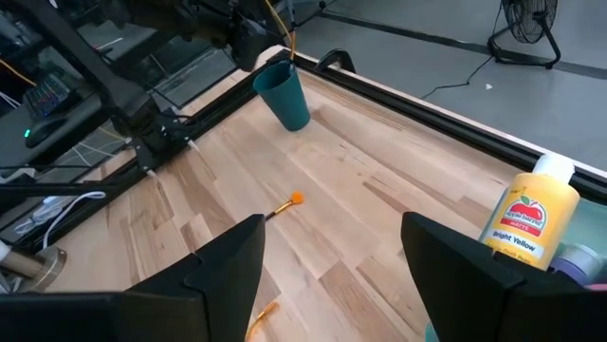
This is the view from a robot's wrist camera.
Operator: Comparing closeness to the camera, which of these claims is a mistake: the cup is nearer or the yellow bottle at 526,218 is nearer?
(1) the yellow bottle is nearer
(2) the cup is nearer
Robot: (2) the cup is nearer
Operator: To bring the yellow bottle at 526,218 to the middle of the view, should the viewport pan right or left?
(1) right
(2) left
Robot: (1) right
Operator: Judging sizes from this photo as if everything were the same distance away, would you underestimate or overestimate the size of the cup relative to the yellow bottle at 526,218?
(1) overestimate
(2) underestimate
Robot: (2) underestimate
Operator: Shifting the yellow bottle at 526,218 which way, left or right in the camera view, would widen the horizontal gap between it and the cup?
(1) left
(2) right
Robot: (2) right
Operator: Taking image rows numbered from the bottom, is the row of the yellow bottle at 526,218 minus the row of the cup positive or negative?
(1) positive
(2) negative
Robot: (2) negative
